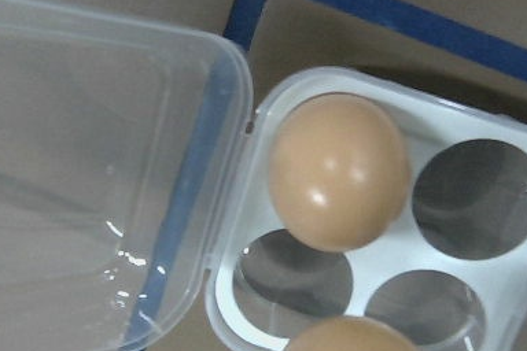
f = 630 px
Which way should a virtual pan shift the view, left or right, so that the egg tray near column 453, row 274 drifts toward the edge? Answer: Left.
Which side of the image centre is crowded by the egg tray near column 453, row 274, right or left? Answer: Right.
